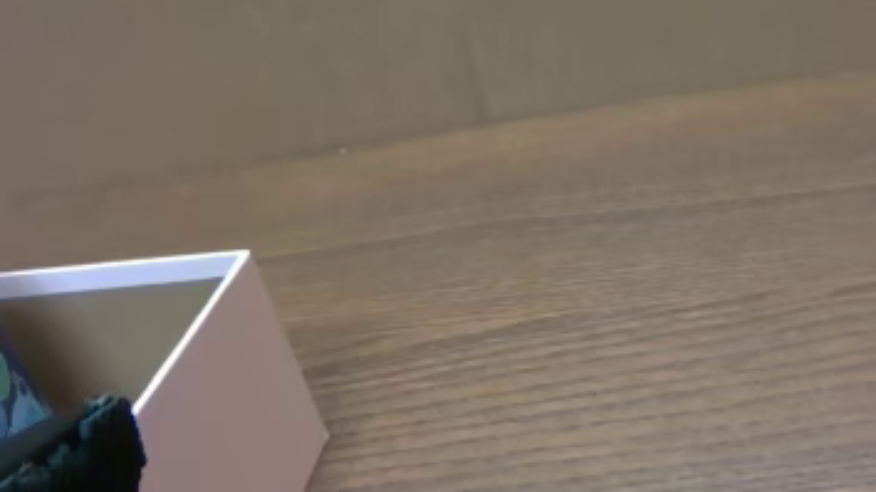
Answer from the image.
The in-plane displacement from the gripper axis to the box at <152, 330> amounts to 15.7 cm to the left and 14.4 cm down.
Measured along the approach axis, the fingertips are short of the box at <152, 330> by 21.0 cm.
